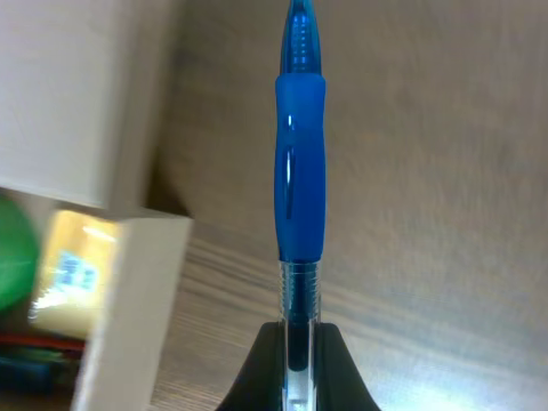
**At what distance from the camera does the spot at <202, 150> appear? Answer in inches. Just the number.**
10.4

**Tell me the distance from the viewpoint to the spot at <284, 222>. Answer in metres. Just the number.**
0.085

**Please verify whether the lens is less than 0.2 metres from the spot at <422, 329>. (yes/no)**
No.

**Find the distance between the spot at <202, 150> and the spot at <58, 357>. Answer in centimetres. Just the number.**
15.7

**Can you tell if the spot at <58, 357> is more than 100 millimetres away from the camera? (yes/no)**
Yes.

